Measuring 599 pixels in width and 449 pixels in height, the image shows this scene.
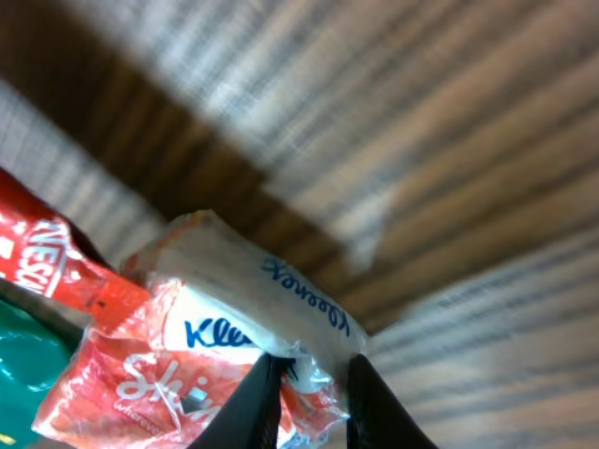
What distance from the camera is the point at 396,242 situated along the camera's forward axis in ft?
0.263

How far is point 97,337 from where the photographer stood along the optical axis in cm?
9.6

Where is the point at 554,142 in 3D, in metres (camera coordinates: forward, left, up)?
(0.060, -0.039, 0.013)

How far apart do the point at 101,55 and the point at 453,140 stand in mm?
64

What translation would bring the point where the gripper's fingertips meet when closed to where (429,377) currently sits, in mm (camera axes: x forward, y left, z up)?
(8, -30, -5)

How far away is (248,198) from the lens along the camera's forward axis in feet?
0.278

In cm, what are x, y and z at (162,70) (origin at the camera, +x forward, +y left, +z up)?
(7.3, 2.4, 2.8)

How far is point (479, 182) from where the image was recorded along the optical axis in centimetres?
6.8

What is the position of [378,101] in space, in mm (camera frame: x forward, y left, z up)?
(65, -13, 20)

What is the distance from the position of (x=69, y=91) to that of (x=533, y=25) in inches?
3.25

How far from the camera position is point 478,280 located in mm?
80

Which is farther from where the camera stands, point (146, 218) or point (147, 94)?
point (146, 218)

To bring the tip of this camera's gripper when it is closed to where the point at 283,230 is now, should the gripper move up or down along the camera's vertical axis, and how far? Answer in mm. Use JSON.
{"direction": "up", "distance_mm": 33}

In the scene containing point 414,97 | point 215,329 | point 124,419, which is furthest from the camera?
point 124,419

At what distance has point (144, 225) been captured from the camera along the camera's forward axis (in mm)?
99

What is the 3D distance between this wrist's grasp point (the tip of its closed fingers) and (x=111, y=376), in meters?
0.049

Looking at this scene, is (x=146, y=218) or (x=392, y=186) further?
(x=146, y=218)

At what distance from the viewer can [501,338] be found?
0.087 m

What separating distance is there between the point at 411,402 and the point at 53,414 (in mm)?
96

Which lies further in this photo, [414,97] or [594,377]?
[594,377]

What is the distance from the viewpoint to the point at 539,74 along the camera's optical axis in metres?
0.056

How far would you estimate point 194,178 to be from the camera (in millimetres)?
86

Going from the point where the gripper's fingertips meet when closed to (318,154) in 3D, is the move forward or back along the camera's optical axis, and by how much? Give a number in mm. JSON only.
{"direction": "back", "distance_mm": 21}

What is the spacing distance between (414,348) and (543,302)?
0.103ft

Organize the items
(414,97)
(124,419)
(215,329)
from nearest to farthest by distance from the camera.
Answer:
(414,97), (215,329), (124,419)

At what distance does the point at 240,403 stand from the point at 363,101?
5.4 cm
